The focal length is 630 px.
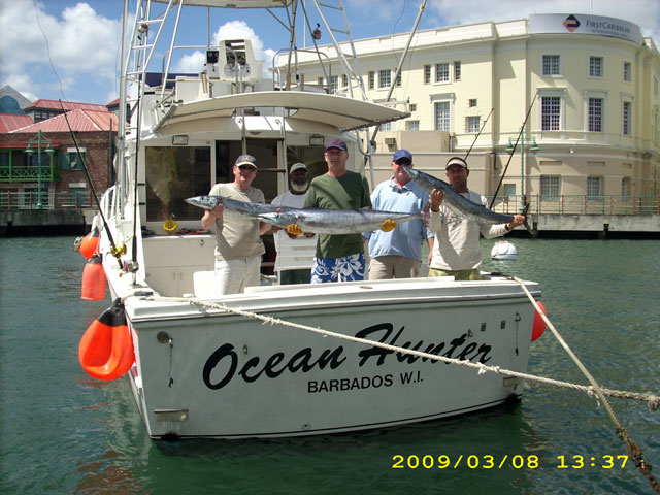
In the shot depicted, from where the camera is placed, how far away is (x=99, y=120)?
49094 millimetres

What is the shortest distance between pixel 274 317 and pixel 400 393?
1.23 m

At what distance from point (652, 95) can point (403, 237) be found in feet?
186

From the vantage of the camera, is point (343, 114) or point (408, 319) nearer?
point (408, 319)

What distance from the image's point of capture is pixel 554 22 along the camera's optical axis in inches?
1854

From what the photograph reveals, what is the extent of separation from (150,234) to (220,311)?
3663mm

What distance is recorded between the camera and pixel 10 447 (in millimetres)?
5184

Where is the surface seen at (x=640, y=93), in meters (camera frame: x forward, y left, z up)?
(51.59, -25.28, 12.54)

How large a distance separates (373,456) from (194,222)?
13.7 feet

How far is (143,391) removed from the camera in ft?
14.7

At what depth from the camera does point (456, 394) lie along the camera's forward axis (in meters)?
5.16

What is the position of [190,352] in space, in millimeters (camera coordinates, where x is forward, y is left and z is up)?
(4434, 976, -731)

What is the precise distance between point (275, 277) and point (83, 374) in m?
2.47

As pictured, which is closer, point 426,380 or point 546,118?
point 426,380

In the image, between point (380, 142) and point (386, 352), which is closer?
point (386, 352)

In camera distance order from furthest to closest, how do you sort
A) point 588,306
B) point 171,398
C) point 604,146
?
1. point 604,146
2. point 588,306
3. point 171,398

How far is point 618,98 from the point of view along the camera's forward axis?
4912cm

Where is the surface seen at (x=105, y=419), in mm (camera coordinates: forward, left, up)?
(5848, 2067, -1582)

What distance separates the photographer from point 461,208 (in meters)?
4.98

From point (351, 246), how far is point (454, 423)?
171 centimetres

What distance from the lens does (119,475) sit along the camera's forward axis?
464cm

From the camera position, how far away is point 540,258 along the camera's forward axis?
2220 cm

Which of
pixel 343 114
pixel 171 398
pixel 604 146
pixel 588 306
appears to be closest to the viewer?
pixel 171 398
